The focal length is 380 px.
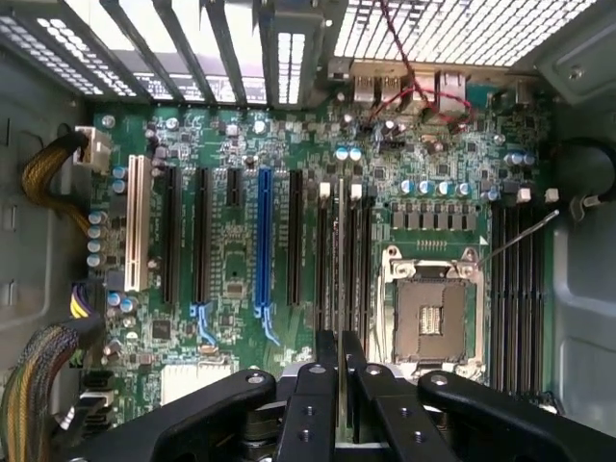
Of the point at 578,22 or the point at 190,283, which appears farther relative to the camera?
the point at 190,283

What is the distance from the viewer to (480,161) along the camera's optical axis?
0.888 ft

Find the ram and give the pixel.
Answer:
(340, 251)

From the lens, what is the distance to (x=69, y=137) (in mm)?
195

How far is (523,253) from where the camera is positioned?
0.872ft

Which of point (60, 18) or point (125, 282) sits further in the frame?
point (125, 282)

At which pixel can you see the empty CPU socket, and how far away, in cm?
(433,308), 26.5 cm

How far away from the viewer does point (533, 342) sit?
0.870ft

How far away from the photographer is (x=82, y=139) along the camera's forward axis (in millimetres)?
204

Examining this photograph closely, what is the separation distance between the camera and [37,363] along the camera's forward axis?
168mm

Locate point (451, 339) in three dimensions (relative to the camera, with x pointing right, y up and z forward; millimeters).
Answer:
(101, -73, 264)

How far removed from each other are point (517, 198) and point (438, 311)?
92 millimetres

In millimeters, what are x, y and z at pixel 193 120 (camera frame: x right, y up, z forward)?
(-77, 78, 257)

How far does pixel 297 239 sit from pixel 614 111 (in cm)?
20.6

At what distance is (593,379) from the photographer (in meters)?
0.237

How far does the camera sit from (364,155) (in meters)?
0.265

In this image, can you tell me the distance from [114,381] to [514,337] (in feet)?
0.910

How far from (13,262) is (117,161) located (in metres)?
0.090

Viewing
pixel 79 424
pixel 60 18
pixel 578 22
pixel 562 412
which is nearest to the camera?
pixel 60 18
